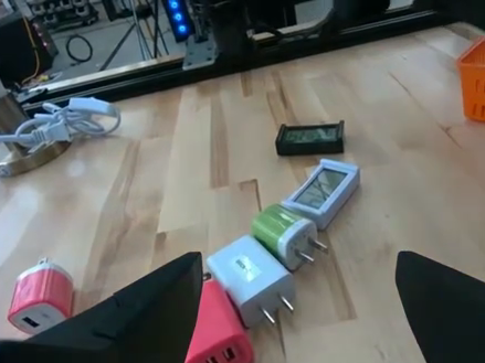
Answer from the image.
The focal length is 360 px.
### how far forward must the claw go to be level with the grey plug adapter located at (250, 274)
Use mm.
84 millimeters

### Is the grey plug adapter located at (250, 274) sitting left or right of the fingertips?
left

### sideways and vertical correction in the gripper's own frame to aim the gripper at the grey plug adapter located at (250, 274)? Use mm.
left by 22 millimeters, down by 55 millimeters

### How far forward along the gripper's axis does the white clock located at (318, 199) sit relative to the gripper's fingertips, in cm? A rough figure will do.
15 centimeters

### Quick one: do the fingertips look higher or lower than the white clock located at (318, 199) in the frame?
lower

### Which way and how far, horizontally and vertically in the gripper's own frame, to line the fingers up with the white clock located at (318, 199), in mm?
right by 26 millimeters, down by 33 millimeters

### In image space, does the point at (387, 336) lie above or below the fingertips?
below

